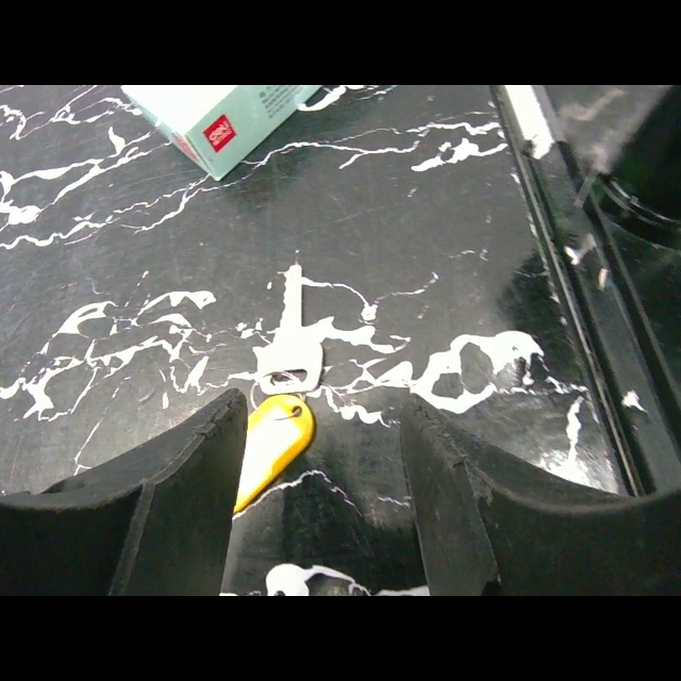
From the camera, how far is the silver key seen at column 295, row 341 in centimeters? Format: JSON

{"result_cm": 17.3}

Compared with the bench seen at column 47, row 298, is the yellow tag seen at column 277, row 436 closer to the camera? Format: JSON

{"result": true}

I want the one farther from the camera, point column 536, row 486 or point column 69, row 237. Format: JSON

{"result": "point column 69, row 237"}

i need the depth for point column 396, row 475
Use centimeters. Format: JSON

{"result_cm": 14.7}

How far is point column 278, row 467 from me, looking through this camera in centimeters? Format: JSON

{"result_cm": 15.5}

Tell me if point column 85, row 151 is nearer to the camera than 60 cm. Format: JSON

{"result": true}

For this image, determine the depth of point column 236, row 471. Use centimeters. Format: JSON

{"result_cm": 13.4}

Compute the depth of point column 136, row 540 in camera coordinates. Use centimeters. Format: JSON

{"result_cm": 6.5}

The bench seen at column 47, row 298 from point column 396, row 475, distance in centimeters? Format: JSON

{"result_cm": 18.5}

